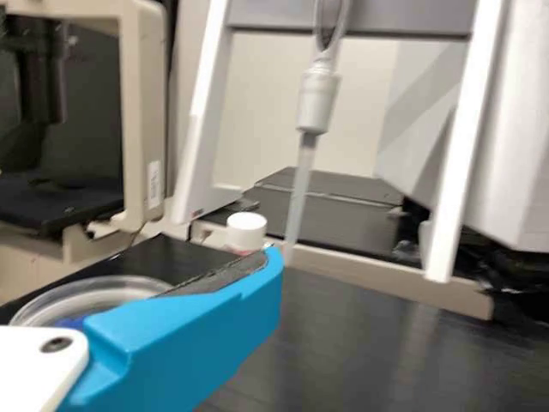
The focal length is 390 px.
- From the camera, how far is point [287, 158] (centimeters)?
- About 121.5cm
- From where the camera is, is point [501, 287] the more distant one compared to point [154, 197]? Yes or no?
- No
- Camera distance of the petri dish (centimeters)? If it isn't there, say "unknown".
- About 28.2cm
